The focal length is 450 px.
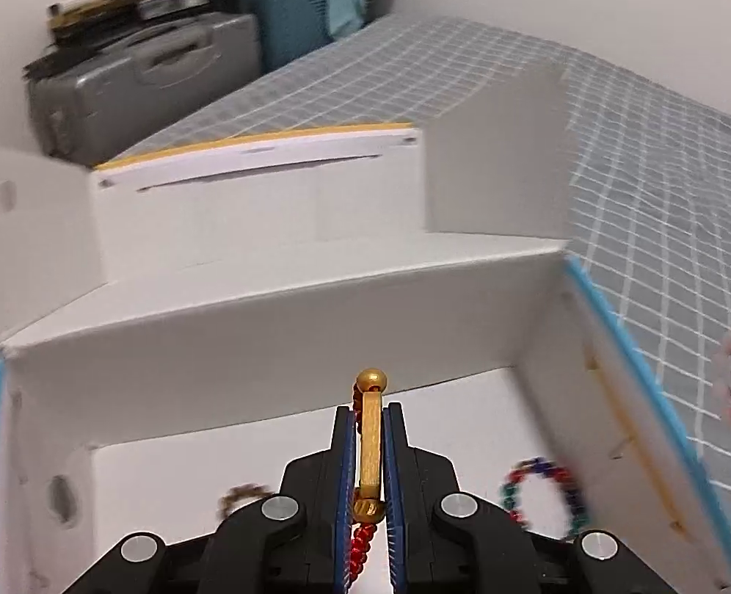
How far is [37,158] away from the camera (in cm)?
26.0

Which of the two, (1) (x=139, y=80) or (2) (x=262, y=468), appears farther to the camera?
(1) (x=139, y=80)

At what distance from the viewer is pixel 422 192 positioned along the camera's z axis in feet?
1.525

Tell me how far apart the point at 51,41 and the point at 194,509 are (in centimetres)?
88.9

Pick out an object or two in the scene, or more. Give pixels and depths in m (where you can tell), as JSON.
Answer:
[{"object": "multicoloured bead bracelet", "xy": [545, 497]}, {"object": "red cord bracelet", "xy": [369, 457]}, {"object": "open white box", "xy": [238, 362], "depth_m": 0.247}]

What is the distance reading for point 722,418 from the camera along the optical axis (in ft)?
0.990

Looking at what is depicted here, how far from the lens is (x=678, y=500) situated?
17.1cm

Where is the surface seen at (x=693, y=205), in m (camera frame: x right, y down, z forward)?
(0.540, -0.158, 0.592)

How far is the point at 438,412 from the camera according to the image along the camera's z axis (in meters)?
0.311

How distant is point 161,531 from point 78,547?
0.191ft

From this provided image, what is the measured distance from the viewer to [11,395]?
0.595 ft

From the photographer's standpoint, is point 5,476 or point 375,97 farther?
point 375,97

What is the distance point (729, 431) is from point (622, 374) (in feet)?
0.729

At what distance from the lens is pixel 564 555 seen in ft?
0.209

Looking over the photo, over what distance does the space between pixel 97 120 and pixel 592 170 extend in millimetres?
793

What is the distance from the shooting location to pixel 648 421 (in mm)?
194

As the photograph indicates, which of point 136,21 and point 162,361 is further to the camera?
point 136,21

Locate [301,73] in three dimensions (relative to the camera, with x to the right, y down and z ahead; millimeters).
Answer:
(-127, -446, 815)
